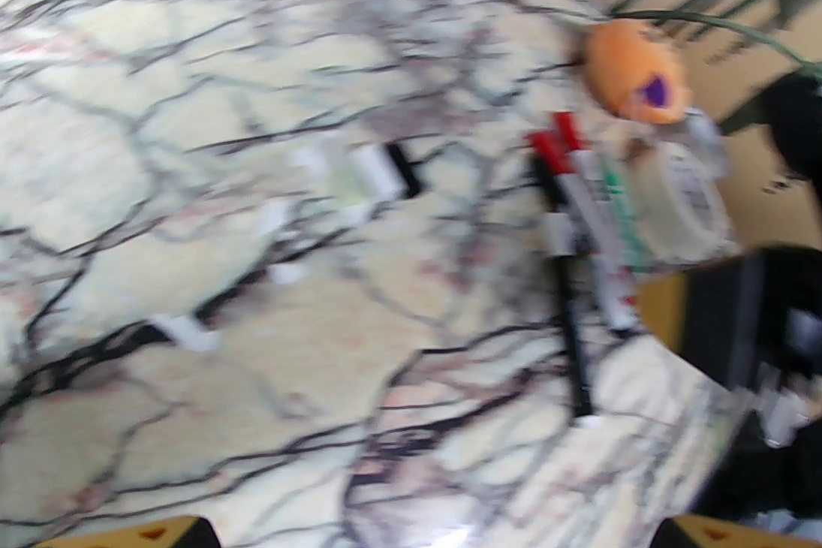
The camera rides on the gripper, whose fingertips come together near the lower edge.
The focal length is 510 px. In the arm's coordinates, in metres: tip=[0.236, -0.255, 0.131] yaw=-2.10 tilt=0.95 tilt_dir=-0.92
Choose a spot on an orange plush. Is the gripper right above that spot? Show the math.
Orange plush: at (635, 70)
Where the gripper would land: (271, 507)
Gap right in the picture ≈ 0.259 m
Gap up in the picture ≈ 0.348 m
Picture right, in the arm's axes = (cos(yaw), sin(yaw)) = (cos(-2.10), sin(-2.10)) = (-0.505, -0.863)
Picture up, in the arm's axes = (-sin(yaw), cos(yaw)) = (0.863, -0.505)
Move = gap right · picture right + gap up · picture up = 0.259 · (-0.505, -0.863) + 0.348 · (0.863, -0.505) = (0.170, -0.399) m
New position = tip + move = (0.236, -0.255) + (0.170, -0.399) = (0.406, -0.654) m
Length of the move = √(0.170² + (-0.399)²) = 0.434 m
Lined up (within 0.02 m)? 0.434 ≥ 0.02, so no
